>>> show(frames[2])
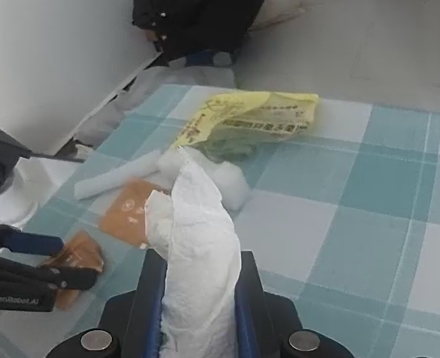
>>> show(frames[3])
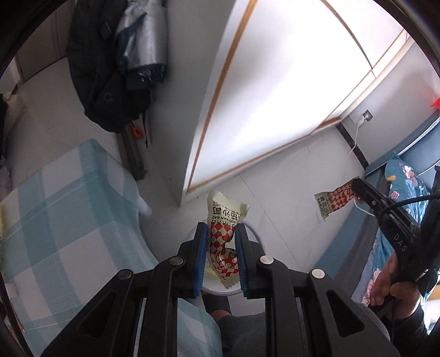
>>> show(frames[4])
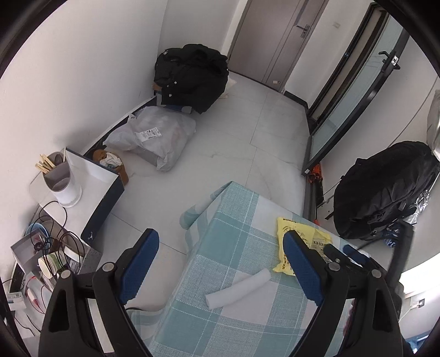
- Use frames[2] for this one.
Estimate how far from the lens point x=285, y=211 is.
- 12.3 in.
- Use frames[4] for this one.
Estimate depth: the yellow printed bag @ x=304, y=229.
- 10.4 in.
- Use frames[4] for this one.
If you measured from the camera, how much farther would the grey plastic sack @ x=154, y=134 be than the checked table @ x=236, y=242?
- 18.5 in.
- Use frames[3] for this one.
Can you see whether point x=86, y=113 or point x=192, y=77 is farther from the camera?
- Point x=86, y=113.
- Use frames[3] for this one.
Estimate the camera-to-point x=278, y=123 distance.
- 16.9 in.
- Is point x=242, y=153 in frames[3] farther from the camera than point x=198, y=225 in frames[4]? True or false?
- True.
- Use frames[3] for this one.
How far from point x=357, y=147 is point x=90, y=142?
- 69.5 in.
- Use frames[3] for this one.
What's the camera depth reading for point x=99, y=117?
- 10.9 in.
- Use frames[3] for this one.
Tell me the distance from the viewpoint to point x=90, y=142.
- 7.3 in.
